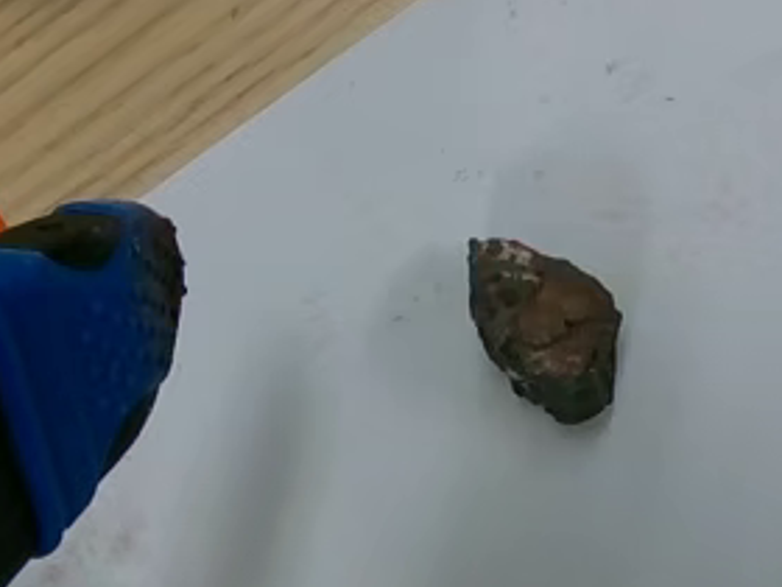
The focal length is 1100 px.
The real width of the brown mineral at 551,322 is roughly 19 millimeters.
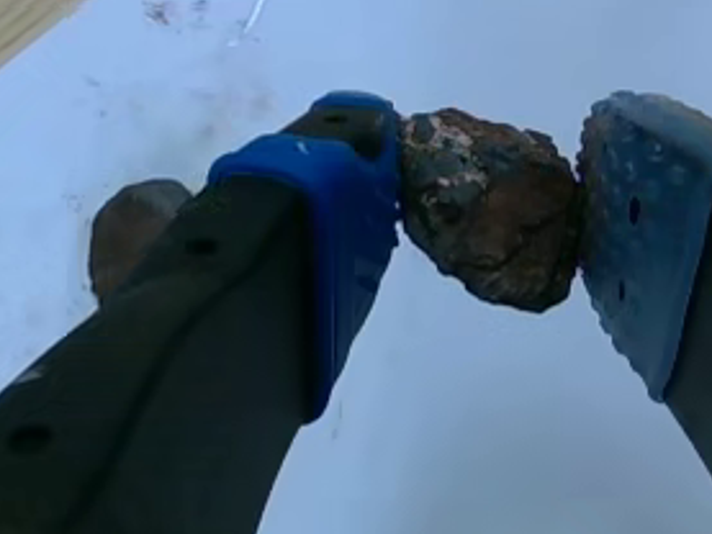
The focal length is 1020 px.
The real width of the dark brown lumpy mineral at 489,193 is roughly 23 millimeters.
